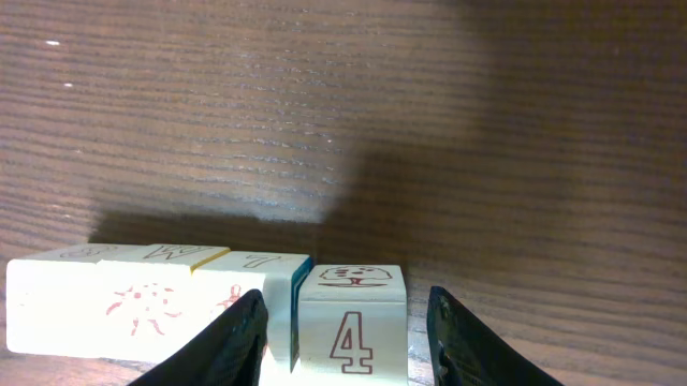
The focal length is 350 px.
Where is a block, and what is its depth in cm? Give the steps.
Pixel: (351, 300)
Opposite edges: (298, 325), (406, 325)
Size in pixels = 406 - 298 = 108 px
Physical size: about 2.9 cm
Depth = focal length * physical size / size in pixels = 350 * 2.9 / 108 = 9.4 cm
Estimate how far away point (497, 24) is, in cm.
11.9
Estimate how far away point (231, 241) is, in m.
0.13
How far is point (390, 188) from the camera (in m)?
0.12
